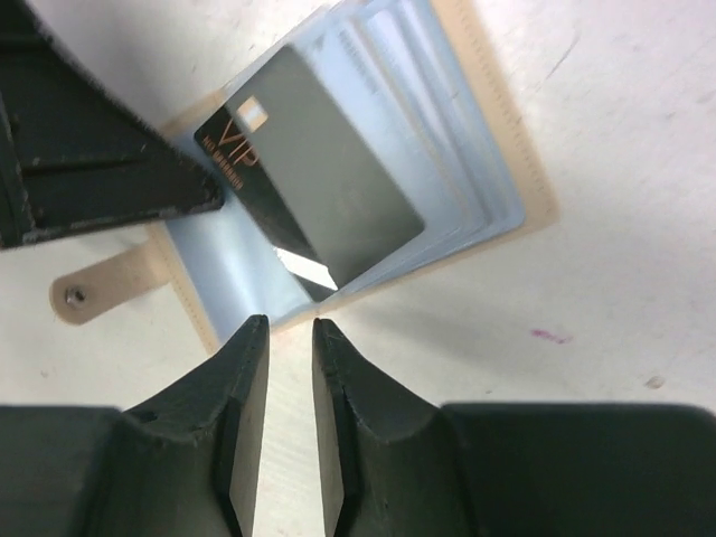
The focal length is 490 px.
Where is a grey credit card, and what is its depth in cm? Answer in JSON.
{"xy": [356, 217], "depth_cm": 18.7}
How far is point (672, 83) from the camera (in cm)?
16.0
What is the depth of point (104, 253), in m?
0.239
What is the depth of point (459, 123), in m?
0.178
